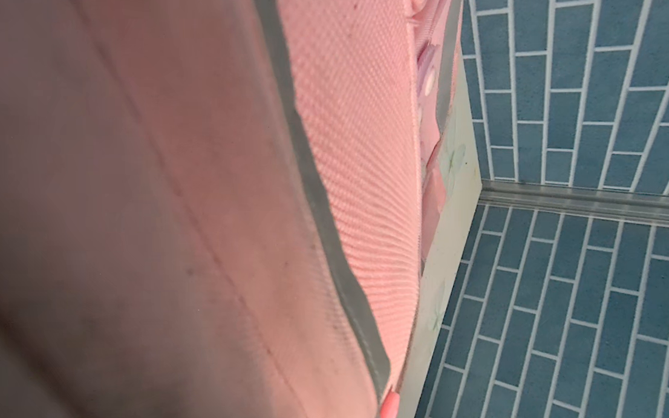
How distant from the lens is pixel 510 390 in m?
0.68

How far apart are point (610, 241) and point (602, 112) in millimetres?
233

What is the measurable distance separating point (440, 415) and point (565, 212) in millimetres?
404

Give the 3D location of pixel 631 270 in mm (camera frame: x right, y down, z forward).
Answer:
(468, 98, 709)

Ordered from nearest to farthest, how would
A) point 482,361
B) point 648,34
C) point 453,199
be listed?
point 648,34 → point 453,199 → point 482,361

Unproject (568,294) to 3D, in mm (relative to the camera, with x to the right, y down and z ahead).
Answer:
(383, 140, 721)

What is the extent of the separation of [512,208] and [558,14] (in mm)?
380

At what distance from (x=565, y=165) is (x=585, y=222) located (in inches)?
4.34

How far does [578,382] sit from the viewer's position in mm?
655

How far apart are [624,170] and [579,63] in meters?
0.23

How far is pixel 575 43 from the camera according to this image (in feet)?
1.78

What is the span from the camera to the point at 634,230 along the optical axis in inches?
29.01

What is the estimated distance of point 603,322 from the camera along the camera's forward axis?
0.68m

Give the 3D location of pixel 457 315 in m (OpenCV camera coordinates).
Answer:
(0.221, 0.189, 0.767)

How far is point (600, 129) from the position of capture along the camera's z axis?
644mm

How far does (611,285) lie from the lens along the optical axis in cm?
70.7

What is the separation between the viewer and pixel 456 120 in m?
0.58

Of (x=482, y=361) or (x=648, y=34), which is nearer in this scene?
(x=648, y=34)

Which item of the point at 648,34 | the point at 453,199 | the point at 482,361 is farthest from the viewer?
the point at 482,361

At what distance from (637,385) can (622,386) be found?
0.02 metres

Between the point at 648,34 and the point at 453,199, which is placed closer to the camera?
the point at 648,34

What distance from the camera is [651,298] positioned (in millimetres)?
680
